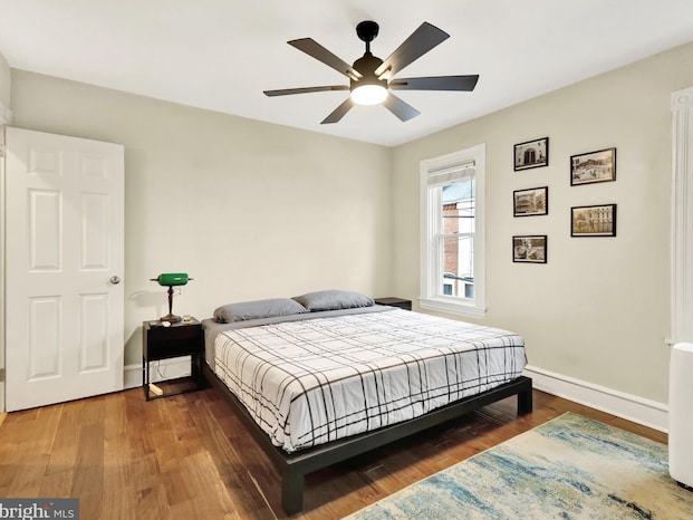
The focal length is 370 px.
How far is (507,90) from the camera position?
3.27 metres

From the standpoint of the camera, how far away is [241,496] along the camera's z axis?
1893mm

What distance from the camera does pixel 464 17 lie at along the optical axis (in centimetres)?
225

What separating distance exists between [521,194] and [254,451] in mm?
3133

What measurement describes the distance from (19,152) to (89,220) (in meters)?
0.66

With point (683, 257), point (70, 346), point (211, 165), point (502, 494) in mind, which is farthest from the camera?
point (211, 165)

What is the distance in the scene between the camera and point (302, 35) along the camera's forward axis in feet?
8.00

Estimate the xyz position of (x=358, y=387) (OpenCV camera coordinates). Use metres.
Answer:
(0.07, 0.69, 1.99)

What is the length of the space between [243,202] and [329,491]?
9.52 ft

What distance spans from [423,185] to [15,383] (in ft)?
14.3

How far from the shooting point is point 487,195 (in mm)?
3828

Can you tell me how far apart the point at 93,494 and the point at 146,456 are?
1.19 feet

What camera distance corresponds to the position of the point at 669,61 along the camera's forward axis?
2.56 m

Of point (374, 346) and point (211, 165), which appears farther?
point (211, 165)

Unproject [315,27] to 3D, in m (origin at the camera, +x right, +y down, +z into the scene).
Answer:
(-0.20, -1.49, 2.35)

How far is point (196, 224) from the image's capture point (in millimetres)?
3691

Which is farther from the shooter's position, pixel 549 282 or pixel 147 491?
pixel 549 282

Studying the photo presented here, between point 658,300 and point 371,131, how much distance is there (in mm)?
3226

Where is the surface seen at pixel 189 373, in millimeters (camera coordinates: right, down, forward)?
(-1558, 1123, 3664)

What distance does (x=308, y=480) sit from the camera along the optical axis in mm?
2037

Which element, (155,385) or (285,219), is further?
(285,219)

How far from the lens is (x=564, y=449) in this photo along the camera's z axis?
2327mm

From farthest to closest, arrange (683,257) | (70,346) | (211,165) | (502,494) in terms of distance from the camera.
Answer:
(211,165) > (70,346) > (683,257) > (502,494)
